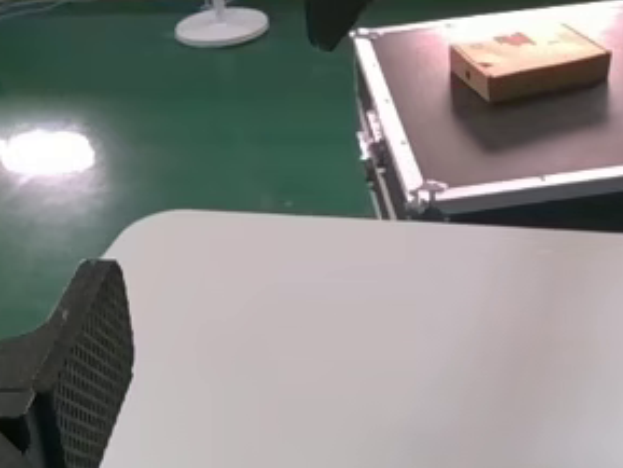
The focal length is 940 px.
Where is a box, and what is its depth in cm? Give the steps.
Pixel: (527, 63)
Endpoints: (456, 76), (604, 48)
Size in pixels = sqrt((604 - 456)**2 + (76 - 48)**2) = 151 px
True size ~ 27.9 cm
Distance from the camera = focal length * true size / size in pixels = 940 * 27.9 / 151 = 173.7 cm
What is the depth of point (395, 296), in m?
0.747
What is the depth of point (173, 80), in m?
3.085
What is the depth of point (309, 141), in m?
2.753
